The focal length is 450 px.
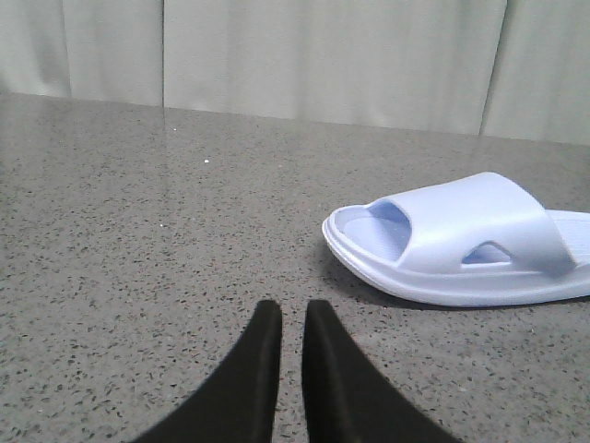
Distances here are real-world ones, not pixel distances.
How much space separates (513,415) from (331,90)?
1.608 feet

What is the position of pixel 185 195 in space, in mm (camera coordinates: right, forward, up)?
(-90, 374, 7)

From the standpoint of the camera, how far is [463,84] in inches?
24.22

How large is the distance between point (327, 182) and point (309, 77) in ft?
0.776

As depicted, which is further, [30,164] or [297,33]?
[297,33]

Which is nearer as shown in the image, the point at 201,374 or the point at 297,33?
the point at 201,374

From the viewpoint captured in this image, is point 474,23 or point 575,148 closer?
point 474,23

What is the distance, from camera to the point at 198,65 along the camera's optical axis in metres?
0.596

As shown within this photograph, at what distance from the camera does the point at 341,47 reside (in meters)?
0.599

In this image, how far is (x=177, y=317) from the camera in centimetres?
23.9

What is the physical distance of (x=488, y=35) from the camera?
58.7 cm

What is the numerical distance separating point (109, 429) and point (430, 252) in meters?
0.178

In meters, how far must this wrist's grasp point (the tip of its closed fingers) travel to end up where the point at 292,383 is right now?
0.103

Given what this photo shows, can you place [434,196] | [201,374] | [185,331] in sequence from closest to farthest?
[201,374]
[185,331]
[434,196]

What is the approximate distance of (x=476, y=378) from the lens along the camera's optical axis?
22.0 cm

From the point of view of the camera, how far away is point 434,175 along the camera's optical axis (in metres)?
0.475

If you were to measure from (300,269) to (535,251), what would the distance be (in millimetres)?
138

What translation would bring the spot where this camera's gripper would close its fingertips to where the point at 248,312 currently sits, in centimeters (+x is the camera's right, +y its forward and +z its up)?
(-2.5, 13.1, -2.6)

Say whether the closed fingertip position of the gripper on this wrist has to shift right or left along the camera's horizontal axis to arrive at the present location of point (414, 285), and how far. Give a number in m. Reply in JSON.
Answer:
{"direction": "right", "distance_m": 0.067}

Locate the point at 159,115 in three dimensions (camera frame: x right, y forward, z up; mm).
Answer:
(-173, 580, 111)

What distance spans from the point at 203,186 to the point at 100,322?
0.179 meters

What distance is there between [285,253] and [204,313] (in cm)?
8.0

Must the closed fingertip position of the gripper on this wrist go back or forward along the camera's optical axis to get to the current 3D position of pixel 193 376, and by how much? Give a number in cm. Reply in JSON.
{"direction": "forward", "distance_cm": 8.8}

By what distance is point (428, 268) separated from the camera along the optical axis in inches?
10.06

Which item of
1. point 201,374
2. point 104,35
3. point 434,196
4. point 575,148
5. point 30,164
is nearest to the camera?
point 201,374

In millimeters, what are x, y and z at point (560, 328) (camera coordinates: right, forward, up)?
(152, 262, -71)

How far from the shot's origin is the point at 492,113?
24.93 inches
